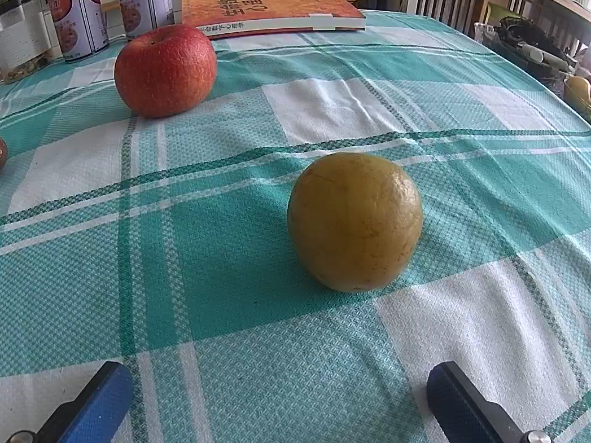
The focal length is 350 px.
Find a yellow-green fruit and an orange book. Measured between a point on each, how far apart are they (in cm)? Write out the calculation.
Yellow-green fruit: pixel (356, 216), depth ~ 10.2 cm
Orange book: pixel (243, 10), depth ~ 30.8 cm
Offset in the image plane ~ 27.4 cm
Depth offset = 30.8 - 10.2 = 20.6 cm
Straight-line distance = sqrt(offset in the image plane**2 + depth offset**2) = sqrt(27.4**2 + 20.6**2) = 34.3 cm
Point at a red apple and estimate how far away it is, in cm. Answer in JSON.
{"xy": [165, 71], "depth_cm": 17.3}
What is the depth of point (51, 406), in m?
0.10
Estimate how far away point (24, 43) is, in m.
0.28
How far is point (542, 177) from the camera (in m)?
0.18
